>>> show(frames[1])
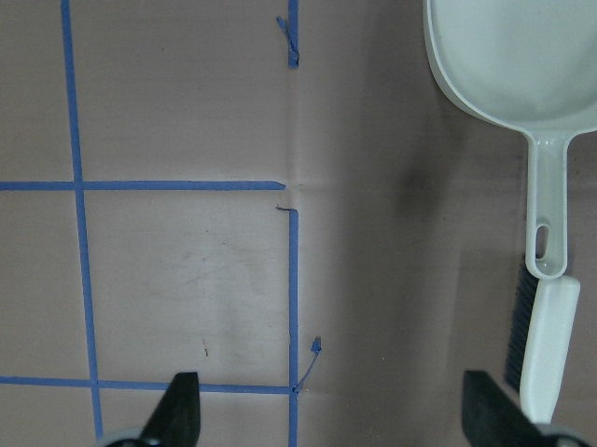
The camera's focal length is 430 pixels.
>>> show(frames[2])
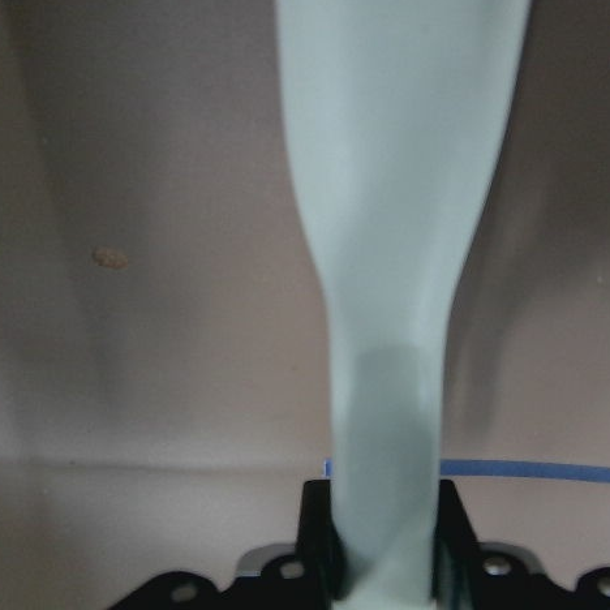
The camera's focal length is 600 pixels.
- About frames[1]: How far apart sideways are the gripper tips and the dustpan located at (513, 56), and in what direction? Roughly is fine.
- Around 200 mm to the right.
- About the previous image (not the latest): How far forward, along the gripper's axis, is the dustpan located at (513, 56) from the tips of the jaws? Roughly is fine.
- About 301 mm.
